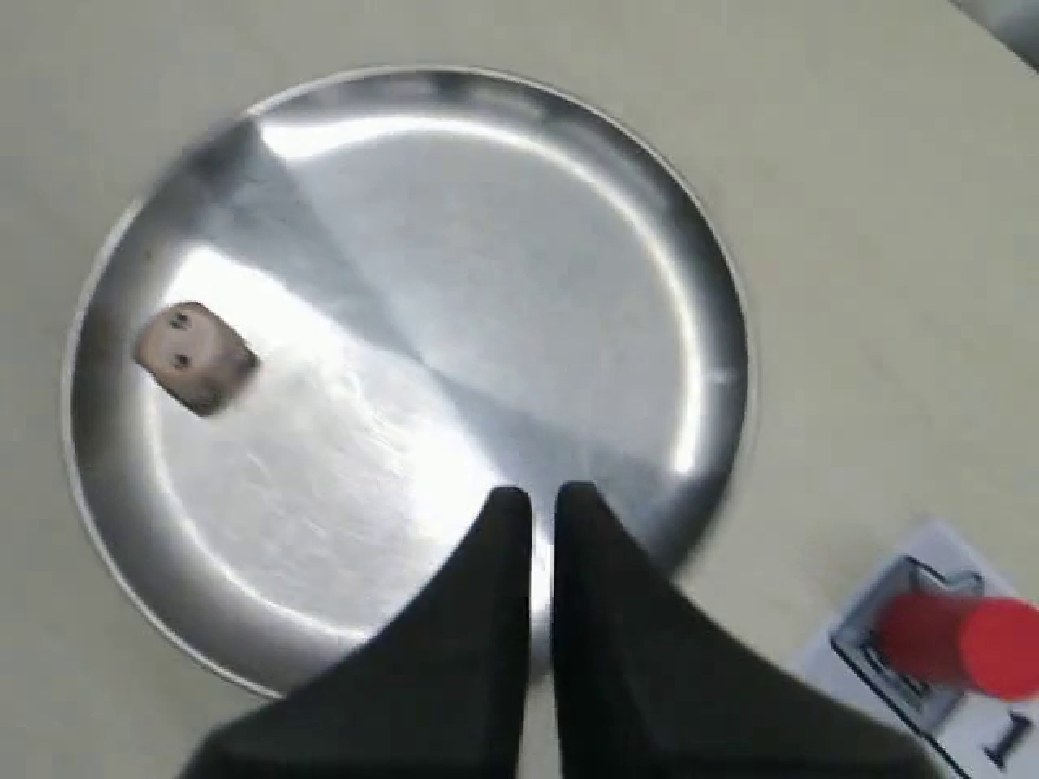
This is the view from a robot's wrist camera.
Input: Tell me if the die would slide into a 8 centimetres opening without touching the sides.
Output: yep
